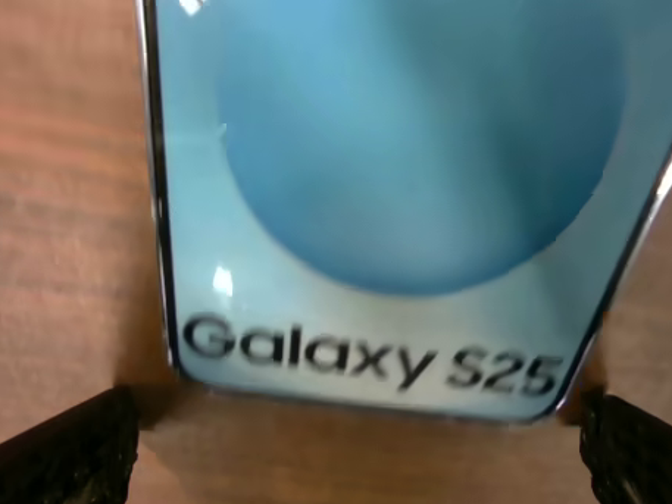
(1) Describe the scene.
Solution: A glossy light blue object with a dark rim and a large, darker blue circle lies on a brown wooden surface. Dark lettering runs along its lower edge. Two black gripper tips show at the bottom corners of the photo.
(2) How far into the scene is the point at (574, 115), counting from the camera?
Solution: 2.5in.
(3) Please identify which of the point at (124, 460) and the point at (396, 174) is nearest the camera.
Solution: The point at (396, 174).
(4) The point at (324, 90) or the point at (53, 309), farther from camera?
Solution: The point at (53, 309).
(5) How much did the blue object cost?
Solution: I can't tell its price from the photo.
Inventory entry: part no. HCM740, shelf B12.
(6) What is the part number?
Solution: The part number is HCM740.
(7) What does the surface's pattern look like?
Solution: It has a brown wood-grain pattern with soft streaks.
